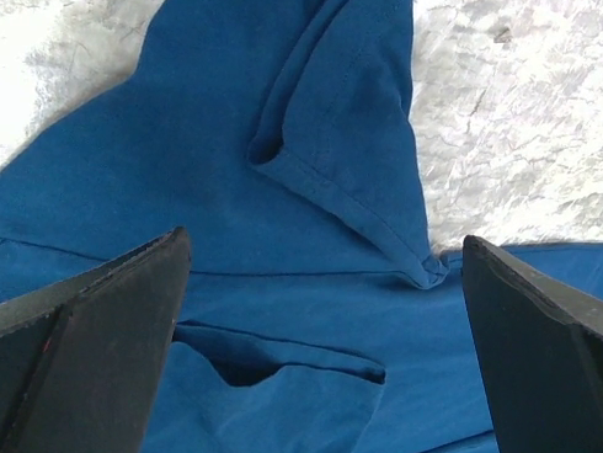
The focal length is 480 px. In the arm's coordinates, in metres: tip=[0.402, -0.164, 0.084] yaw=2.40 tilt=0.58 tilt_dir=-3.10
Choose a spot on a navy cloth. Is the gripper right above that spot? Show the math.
Navy cloth: pixel (259, 133)
Where the gripper would land: (273, 175)
Offset right in the image ≈ -0.002 m
Offset up in the image ≈ 0.016 m
Image right, in the arm's axes = (cos(yaw), sin(yaw)) = (cos(2.40), sin(2.40)) = (-0.737, 0.675)
Image up, in the arm's axes = (-sin(yaw), cos(yaw)) = (-0.675, -0.737)
Move = offset right * image right + offset up * image up = -0.002 * (-0.737, 0.675) + 0.016 * (-0.675, -0.737) = (-0.009, -0.013) m
Target = tip + move = (0.402, -0.164) + (-0.009, -0.013) = (0.393, -0.177) m
Length of the move = sqrt((-0.009)^2 + (-0.013)^2) = 0.016 m
Lined up (within 0.02 m)? 0.016 < 0.02, so yes
